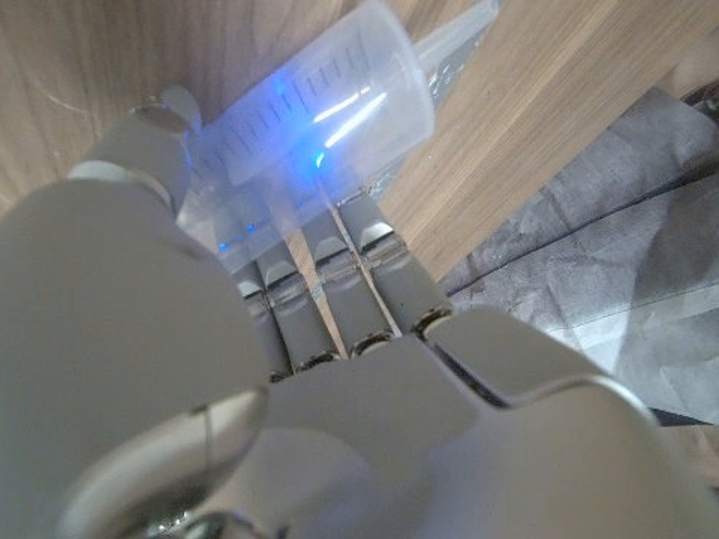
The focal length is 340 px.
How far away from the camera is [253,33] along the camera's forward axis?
0.308 ft

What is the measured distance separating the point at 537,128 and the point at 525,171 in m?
0.04

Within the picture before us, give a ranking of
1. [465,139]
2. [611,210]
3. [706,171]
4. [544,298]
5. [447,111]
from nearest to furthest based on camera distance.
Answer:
[447,111] → [465,139] → [706,171] → [611,210] → [544,298]

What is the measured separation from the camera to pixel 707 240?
0.32 m

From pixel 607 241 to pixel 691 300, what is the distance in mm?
77

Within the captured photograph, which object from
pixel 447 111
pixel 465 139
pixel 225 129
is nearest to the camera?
pixel 225 129

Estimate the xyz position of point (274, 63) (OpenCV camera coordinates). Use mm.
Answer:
(-27, -58, 102)

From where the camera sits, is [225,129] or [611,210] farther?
[611,210]

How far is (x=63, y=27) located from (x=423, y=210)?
0.19 metres

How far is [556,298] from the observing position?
1.386ft

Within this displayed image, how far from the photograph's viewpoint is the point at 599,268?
389 mm

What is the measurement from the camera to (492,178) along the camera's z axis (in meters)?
0.24

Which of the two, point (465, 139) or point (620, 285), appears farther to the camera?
point (620, 285)

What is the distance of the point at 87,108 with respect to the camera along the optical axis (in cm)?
8.4

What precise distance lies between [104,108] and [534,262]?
444mm

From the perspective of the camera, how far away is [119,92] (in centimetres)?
8.5

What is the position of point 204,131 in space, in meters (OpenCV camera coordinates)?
(-0.050, -0.040, 0.101)

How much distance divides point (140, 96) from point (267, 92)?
36 mm

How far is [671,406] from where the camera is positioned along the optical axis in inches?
14.35

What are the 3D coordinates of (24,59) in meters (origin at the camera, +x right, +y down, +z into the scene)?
(-0.079, -0.046, 0.070)

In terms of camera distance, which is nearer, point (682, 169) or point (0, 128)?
point (0, 128)

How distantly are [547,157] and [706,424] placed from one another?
0.901 ft

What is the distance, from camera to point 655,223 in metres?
0.35
